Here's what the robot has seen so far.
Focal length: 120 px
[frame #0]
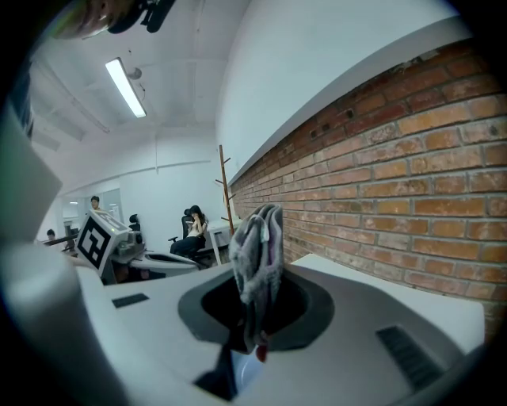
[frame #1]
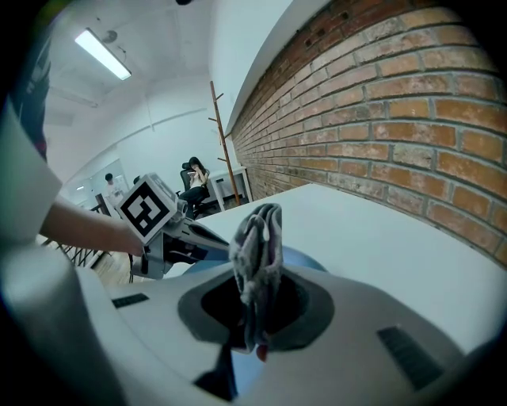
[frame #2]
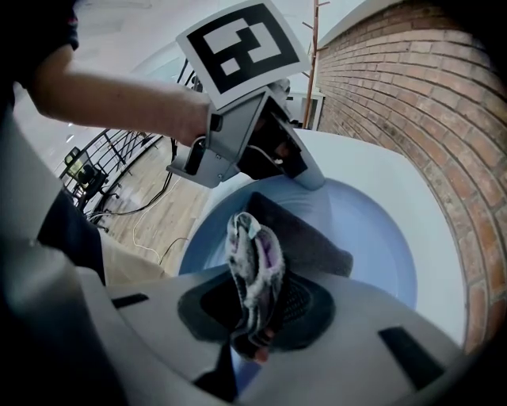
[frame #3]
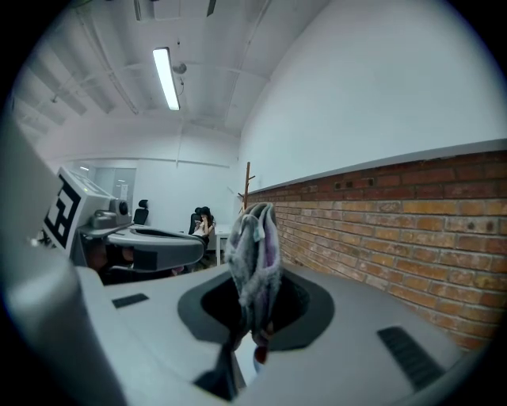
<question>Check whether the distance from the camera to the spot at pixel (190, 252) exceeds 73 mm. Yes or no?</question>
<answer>Yes</answer>
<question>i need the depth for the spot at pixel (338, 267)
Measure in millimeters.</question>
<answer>About 558 mm</answer>
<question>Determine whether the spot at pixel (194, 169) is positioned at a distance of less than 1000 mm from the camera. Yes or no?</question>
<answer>No</answer>
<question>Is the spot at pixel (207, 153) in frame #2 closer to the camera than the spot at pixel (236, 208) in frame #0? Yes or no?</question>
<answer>Yes</answer>
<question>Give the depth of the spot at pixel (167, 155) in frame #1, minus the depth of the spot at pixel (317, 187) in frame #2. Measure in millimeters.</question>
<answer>1976 mm</answer>
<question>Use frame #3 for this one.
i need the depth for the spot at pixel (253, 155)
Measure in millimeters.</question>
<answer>About 1709 mm</answer>
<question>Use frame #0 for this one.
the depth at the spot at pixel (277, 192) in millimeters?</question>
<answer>About 908 mm</answer>
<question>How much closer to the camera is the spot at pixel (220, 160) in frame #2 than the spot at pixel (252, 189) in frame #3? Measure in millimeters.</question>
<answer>1536 mm</answer>
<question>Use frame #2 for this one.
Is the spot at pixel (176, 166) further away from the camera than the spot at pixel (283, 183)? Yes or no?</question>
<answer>No</answer>
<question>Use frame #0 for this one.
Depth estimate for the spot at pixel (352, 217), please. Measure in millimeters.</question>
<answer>About 402 mm</answer>
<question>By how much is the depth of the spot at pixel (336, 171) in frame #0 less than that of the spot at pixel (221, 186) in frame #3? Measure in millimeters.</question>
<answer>2344 mm</answer>
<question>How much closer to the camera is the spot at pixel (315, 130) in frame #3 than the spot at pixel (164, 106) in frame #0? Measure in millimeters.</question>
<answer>1089 mm</answer>
